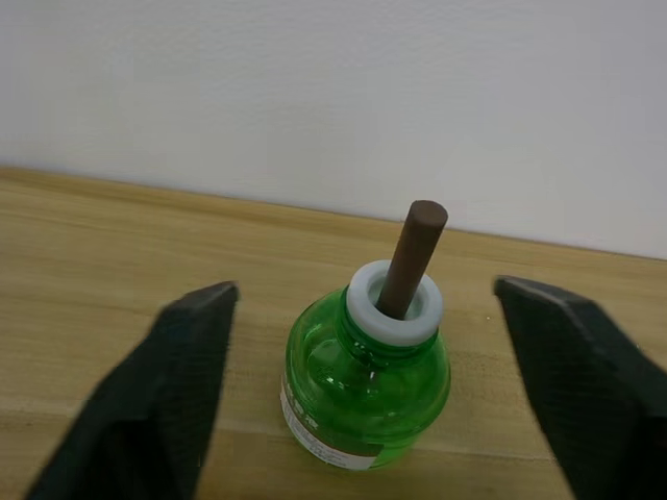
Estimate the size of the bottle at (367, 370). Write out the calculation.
Real span ≈ 5.2 cm
Edges: (355, 468), (381, 261)
Span in the image = sqrt((381 - 355)^2 + (468 - 261)^2) = 209 px
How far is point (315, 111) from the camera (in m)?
0.160
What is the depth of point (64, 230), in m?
0.154
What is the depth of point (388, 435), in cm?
9.2
